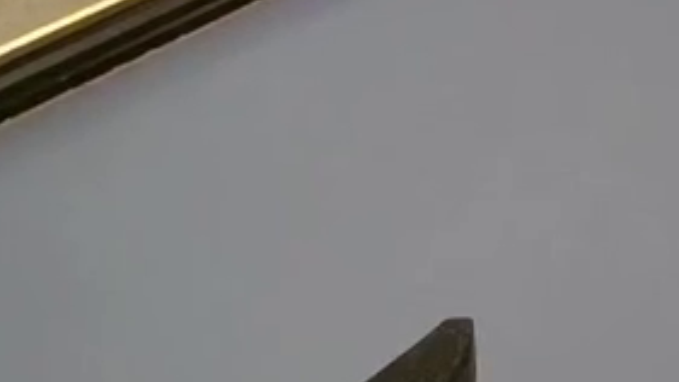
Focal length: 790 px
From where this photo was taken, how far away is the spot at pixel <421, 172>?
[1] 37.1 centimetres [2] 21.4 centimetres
1

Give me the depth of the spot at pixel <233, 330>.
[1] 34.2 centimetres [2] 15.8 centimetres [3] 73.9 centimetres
1

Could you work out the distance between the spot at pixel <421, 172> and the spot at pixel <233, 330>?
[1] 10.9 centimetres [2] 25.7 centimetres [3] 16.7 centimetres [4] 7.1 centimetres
1

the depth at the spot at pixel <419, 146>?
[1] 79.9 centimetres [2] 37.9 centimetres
2

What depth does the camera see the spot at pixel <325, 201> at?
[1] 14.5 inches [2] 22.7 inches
1

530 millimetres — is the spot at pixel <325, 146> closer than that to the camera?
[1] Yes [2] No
1

